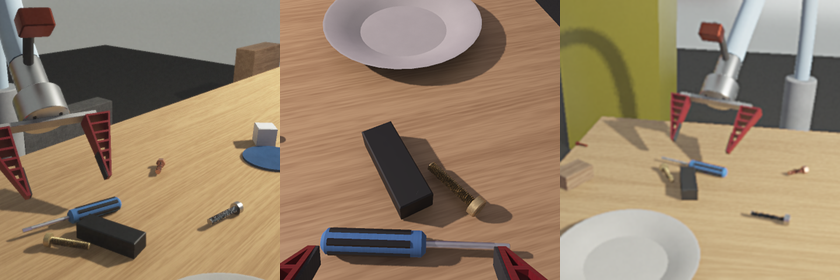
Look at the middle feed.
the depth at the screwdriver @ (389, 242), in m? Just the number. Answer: 0.193
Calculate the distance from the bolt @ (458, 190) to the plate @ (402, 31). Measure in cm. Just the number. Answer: 21.2
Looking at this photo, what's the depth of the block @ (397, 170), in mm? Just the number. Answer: 222
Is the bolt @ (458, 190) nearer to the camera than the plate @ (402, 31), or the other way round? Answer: bolt
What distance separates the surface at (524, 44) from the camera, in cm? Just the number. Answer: 34.3
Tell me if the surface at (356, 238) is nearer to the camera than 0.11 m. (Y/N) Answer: N
